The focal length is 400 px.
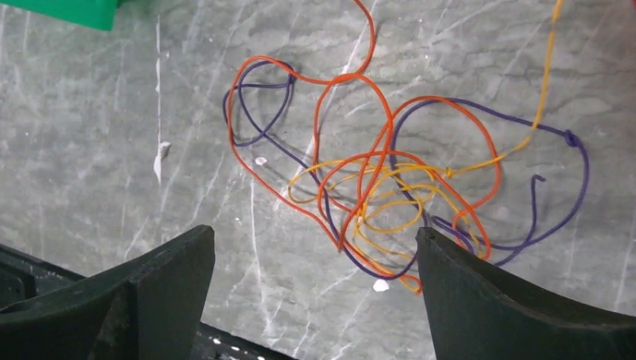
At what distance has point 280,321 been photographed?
0.902 feet

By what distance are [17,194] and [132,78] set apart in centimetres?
18.8

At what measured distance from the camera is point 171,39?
0.27 metres

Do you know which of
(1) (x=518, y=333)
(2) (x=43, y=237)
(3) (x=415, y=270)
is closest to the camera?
(1) (x=518, y=333)

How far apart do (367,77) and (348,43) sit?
21mm

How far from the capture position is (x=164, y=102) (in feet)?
0.91

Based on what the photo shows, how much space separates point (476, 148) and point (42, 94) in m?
0.34

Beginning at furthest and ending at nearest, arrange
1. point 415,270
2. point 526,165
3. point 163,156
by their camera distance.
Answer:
point 163,156 > point 415,270 > point 526,165

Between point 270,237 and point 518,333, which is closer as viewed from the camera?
point 518,333

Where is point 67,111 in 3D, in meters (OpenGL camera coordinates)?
(-0.198, 0.054, -0.320)

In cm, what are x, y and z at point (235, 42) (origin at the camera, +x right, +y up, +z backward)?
(-5.0, 8.4, -24.6)

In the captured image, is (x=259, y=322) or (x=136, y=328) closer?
(x=136, y=328)

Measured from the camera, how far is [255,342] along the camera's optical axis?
288mm

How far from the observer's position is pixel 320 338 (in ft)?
0.87

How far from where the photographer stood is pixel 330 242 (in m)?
0.25

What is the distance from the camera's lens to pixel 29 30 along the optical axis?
0.32 m

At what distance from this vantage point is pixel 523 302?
75 millimetres

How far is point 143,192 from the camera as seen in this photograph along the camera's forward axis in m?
0.30

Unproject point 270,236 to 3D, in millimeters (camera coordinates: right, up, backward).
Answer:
(-31, -37, -264)

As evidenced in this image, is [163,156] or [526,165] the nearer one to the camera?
[526,165]

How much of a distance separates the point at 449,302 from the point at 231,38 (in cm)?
20.5

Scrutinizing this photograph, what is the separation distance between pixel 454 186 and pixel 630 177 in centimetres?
7.7

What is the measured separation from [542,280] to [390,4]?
0.16m
